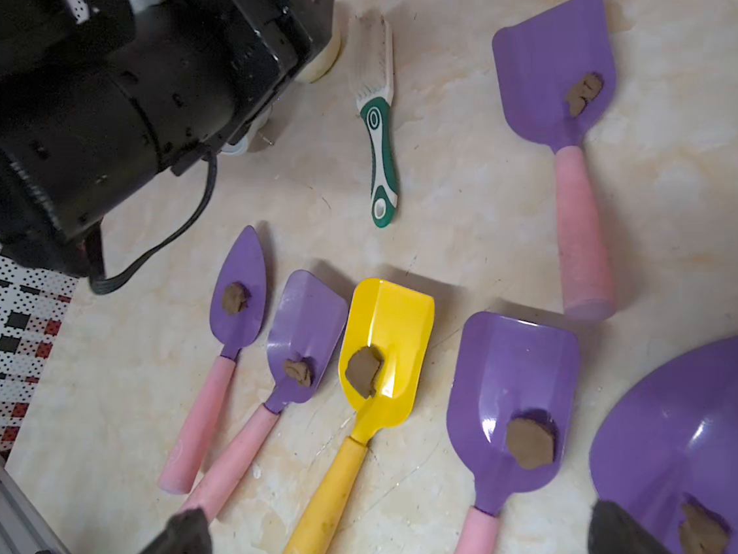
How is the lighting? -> Soft and fairly even, slightly dim
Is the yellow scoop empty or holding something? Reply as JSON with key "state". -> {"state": "holding something"}
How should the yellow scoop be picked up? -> Grip it by its yellow handle and keep it level so the brown lump doesn't fall out.
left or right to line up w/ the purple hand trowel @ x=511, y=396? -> right
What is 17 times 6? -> 17 times 6 is 102.
